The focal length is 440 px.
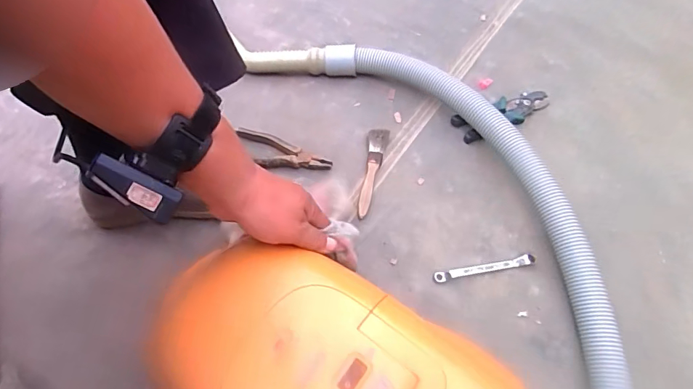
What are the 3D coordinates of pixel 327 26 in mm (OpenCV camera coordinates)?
(-35, -315, 829)

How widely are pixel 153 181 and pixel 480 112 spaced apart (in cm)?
48.9

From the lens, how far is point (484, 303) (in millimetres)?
563

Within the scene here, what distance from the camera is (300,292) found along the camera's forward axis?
387 mm

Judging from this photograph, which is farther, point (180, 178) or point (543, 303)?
point (543, 303)

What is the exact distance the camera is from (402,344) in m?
0.368

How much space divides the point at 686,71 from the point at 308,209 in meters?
0.741

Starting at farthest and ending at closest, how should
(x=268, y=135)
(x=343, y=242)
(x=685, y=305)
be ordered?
(x=268, y=135) > (x=685, y=305) > (x=343, y=242)

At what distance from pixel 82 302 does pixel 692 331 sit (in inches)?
30.40

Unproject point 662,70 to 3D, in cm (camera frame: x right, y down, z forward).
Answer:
(54.1, -21.2, 75.8)

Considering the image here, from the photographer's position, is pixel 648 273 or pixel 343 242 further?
pixel 648 273

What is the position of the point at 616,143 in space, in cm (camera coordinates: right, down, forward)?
(41.6, -7.9, 68.3)

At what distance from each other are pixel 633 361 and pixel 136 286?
2.083 ft

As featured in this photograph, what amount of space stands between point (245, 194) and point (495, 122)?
427mm

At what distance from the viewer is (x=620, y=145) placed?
2.235ft

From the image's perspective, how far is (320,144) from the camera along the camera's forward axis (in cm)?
68.7

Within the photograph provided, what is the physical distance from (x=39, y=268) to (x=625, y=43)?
0.998 meters

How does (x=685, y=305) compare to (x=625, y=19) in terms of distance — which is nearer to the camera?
(x=685, y=305)

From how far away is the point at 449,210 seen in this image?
630 millimetres

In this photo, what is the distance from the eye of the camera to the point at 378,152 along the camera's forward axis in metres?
0.670

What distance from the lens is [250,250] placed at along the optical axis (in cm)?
43.8

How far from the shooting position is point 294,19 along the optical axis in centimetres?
84.2

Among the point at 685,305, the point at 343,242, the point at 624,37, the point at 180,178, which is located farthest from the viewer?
the point at 624,37
